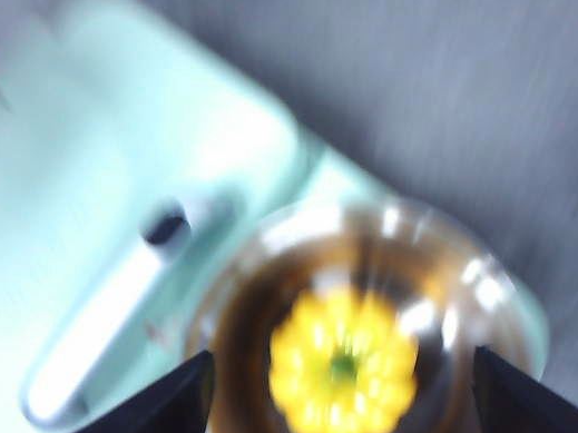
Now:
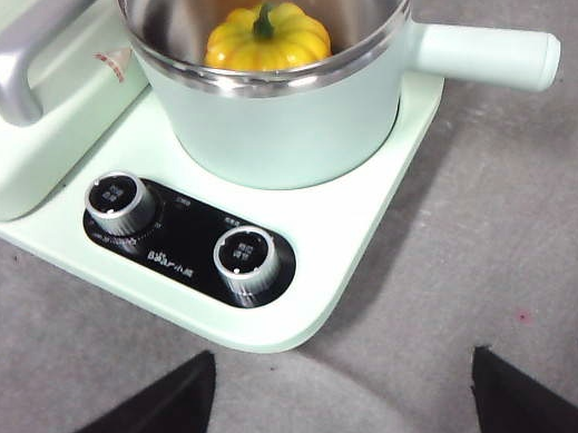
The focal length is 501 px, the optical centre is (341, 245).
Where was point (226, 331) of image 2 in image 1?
out of view
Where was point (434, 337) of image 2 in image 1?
out of view
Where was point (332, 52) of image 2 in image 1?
[417, 355]
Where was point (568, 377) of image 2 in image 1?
out of view
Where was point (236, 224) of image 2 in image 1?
out of view
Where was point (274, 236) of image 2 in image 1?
out of view
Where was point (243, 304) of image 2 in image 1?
out of view
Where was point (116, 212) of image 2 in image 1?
out of view
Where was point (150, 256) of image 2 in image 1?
out of view
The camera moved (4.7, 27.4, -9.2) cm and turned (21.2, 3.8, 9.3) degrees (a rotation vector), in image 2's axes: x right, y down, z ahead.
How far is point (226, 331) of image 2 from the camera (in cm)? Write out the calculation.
Same point in image 1: out of view, so can't triangulate
Depth by eye ≈ 26.7 cm
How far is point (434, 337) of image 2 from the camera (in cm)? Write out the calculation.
Same point in image 1: out of view, so can't triangulate
Depth by eye ≈ 31.9 cm
